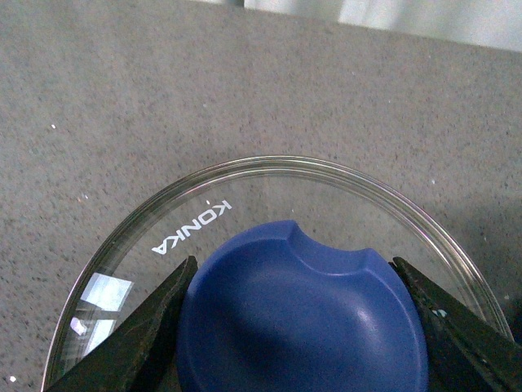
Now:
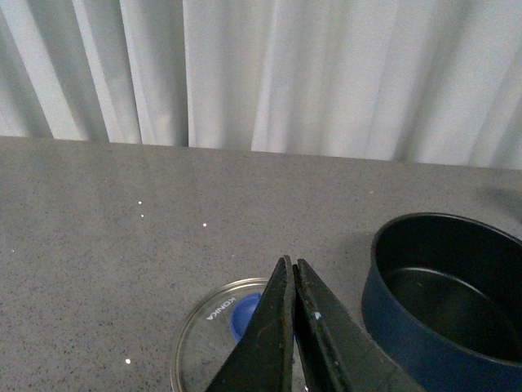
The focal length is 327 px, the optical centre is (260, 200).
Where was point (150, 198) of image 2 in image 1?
[180, 91]
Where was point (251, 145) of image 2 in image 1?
[339, 13]
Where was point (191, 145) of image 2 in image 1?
[247, 5]
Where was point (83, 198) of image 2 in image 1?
[89, 81]
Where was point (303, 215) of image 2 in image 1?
[413, 150]
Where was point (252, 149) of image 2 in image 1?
[340, 19]
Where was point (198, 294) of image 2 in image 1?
hidden
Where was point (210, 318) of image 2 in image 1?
hidden
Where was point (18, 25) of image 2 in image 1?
out of view
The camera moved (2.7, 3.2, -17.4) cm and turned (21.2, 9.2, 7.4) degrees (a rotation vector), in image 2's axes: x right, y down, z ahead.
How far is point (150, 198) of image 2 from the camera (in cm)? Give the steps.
In image 1: (180, 91)
Lens distortion: small
Without the rotation = (180, 91) rotated by (-21.2, -9.2, -7.4) degrees = (120, 228)
Parallax in x = 120 − 150 = -30 px
Pixels from centre = 120 − 260 = -140 px
Depth = (focal length × move right − pixels from centre × move ahead) ÷ parallax = (327 × 2.7 − (-140) × (-17.4)) ÷ (-30) = (882.9 − 2436) ÷ (-30) = -1553.1 ÷ (-30) = 51.8 cm
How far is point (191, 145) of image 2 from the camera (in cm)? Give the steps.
In image 1: (247, 5)
Lens distortion: small
Without the rotation = (247, 5) rotated by (-21.2, -9.2, -7.4) degrees = (183, 148)
Parallax in x = 183 − 191 = -8 px, too small to triangulate
Depth ≈ 65.7 cm
